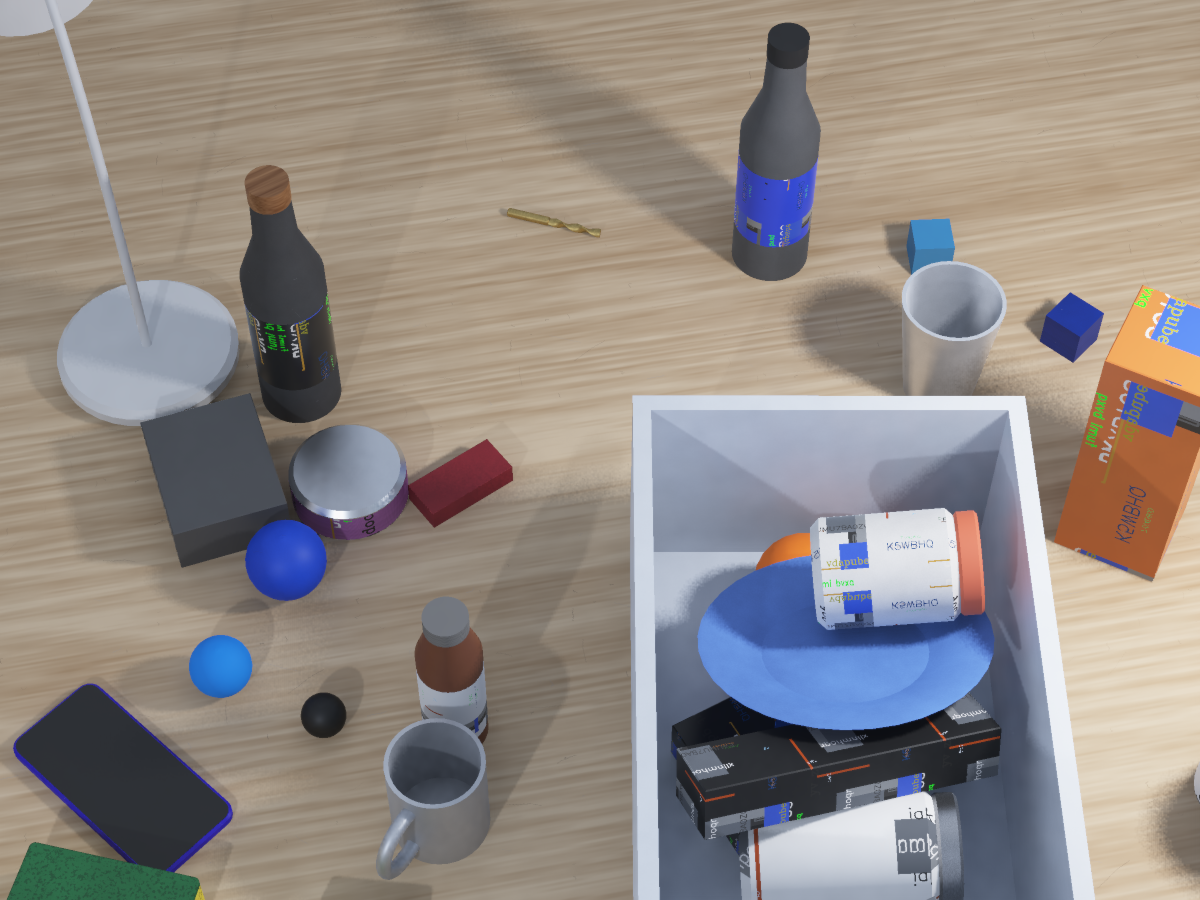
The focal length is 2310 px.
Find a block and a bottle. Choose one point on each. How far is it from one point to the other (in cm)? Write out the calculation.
Block: pixel (460, 483), depth ≈ 167.7 cm
Bottle: pixel (451, 667), depth ≈ 147.8 cm
Gap in the image plane ≈ 11.5 cm
Depth gap = 167.7 − 147.8 = 19.9 cm
Distance = √(gap in the image plane² + depth gap²) = √(11.5² + 19.9²) = 23.0 cm
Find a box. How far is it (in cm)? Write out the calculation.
Location: (214, 477)
Edge pixels: (196, 407), (238, 551)
Size in the image = √((238 − 196)² + (551 − 407)²) = 150 px
Physical size ≈ 11.3 cm
Depth = focal length × physical size / size in the image = 2310 × 11.3 / 150 = 174.0 cm
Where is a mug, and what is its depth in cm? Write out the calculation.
Location: (434, 777)
Edge pixels: (431, 863), (441, 719)
Size in the image = √((441 − 431)² + (863 − 719)²) = 144 px
Physical size ≈ 9.7 cm
Depth = focal length × physical size / size in the image = 2310 × 9.7 / 144 = 155.6 cm
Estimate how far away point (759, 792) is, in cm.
138.1
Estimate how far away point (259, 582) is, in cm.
160.6
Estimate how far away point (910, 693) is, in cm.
144.0
